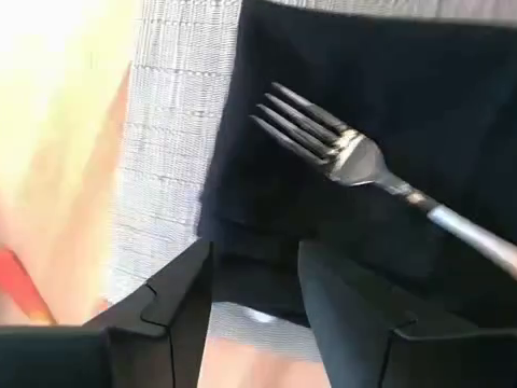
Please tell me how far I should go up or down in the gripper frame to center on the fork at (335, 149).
up: 26 mm
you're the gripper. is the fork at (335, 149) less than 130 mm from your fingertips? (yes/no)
yes
